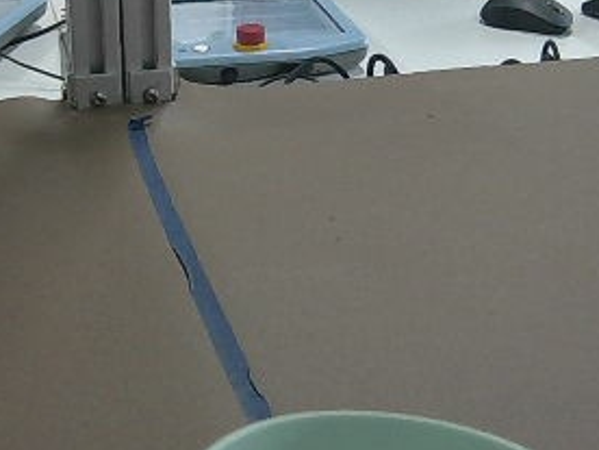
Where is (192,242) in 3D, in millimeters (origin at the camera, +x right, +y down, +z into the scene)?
(-52, 8, 489)

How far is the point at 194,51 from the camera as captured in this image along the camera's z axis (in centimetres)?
98.2

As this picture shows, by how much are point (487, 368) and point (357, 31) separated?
2.266ft

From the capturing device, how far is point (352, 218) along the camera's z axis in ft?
1.70

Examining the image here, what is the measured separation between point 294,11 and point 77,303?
2.399 feet

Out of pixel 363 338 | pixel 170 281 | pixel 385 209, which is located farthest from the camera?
pixel 385 209

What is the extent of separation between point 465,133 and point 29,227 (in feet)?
0.89

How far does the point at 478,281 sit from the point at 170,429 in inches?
6.56

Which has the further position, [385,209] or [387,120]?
[387,120]

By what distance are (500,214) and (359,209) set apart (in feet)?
0.24

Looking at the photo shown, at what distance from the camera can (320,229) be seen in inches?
19.93

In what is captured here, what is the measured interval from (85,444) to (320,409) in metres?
0.08

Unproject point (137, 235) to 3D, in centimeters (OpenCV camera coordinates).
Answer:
(-7.9, 0.5, 49.5)

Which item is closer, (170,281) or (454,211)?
(170,281)

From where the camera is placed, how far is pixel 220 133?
0.61m

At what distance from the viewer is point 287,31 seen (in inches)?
41.13

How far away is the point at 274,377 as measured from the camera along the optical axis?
0.40m

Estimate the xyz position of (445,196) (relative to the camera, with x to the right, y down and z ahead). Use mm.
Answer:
(78, -15, 542)

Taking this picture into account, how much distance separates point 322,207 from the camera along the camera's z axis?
52.5 cm

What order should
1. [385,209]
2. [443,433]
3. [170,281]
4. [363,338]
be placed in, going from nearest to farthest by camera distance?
[443,433] → [363,338] → [170,281] → [385,209]

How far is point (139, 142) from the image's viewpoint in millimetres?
592

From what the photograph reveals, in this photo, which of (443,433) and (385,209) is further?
(385,209)

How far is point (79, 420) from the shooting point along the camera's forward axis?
1.223ft
